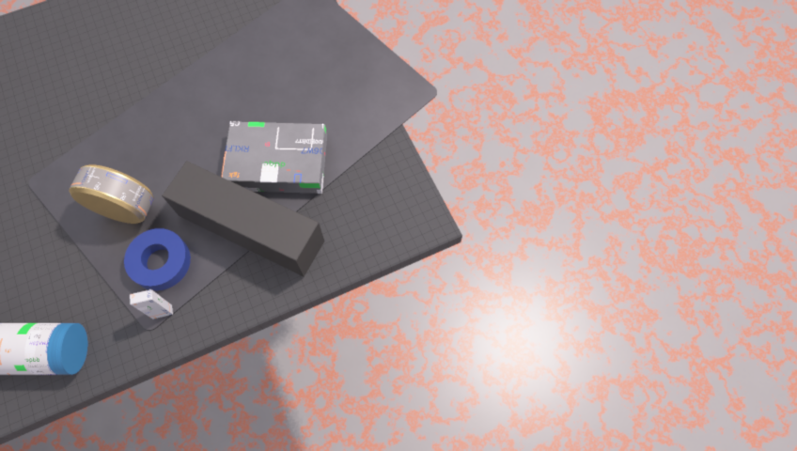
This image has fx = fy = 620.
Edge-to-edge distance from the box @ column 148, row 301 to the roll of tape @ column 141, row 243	21 millimetres
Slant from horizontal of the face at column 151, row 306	90°
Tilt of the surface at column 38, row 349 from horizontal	14°
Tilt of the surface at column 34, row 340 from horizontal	7°
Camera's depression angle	68°
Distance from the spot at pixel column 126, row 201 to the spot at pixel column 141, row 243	58 millimetres
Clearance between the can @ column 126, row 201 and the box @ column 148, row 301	99 millimetres
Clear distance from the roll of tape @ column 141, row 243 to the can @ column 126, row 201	14 millimetres
